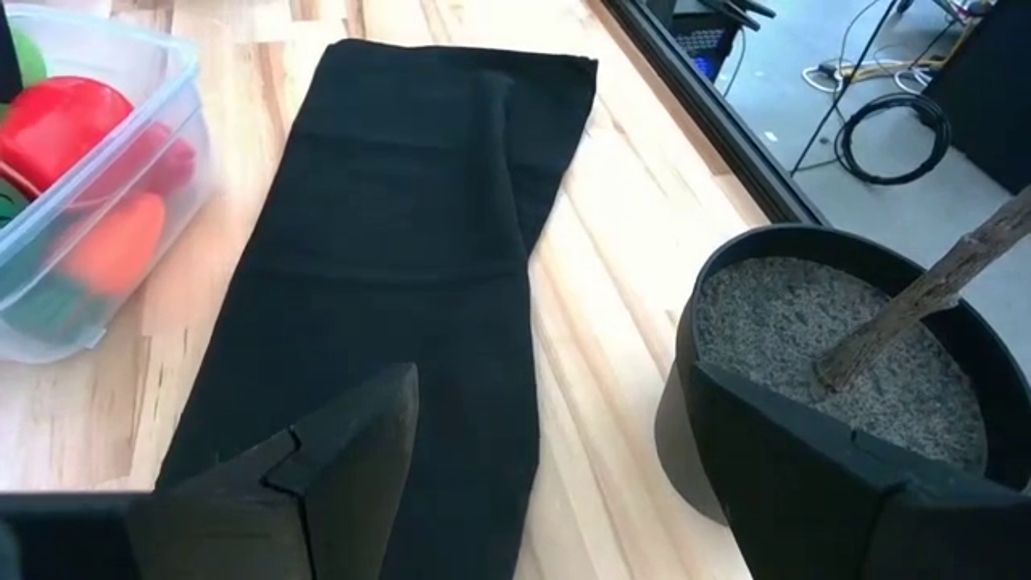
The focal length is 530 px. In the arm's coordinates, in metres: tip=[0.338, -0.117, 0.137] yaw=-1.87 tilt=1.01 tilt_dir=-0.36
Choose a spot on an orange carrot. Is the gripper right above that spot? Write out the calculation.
Orange carrot: at (105, 263)
Going straight down, the gripper lands at: (506, 540)
Offset right in the picture ≈ -0.193 m
Offset up in the picture ≈ 0.108 m
Picture right, in the arm's axes = (cos(yaw), sin(yaw)) = (cos(-1.87), sin(-1.87)) = (-0.295, -0.956)
Picture up, in the arm's axes = (-sin(yaw), cos(yaw)) = (0.956, -0.295)
Move = offset right × picture right + offset up × picture up = -0.193 × (-0.295, -0.956) + 0.108 × (0.956, -0.295) = (0.160, 0.153) m
Goal = tip + move = (0.338, -0.117) + (0.160, 0.153) = (0.498, 0.036) m
Distance to move = √(0.160² + 0.153²) = 0.221 m
Lined up (within 0.02 m)? 0.221 ≥ 0.02, so no
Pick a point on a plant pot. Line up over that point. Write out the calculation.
Plant pot: at (825, 247)
Going straight down, the gripper lands at: (506, 540)
Offset right in the picture ≈ 0.127 m
Offset up in the picture ≈ 0.099 m
Picture right, in the arm's axes = (cos(yaw), sin(yaw)) = (cos(-1.87), sin(-1.87)) = (-0.295, -0.956)
Picture up, in the arm's axes = (-sin(yaw), cos(yaw)) = (0.956, -0.295)
Move = offset right × picture right + offset up × picture up = 0.127 × (-0.295, -0.956) + 0.099 × (0.956, -0.295) = (0.057, -0.151) m
Goal = tip + move = (0.338, -0.117) + (0.057, -0.151) = (0.395, -0.268) m
Distance to move = √(0.057² + (-0.151)²) = 0.161 m
Lined up before the move (within 0.02 m)? 0.161 ≥ 0.02, so no
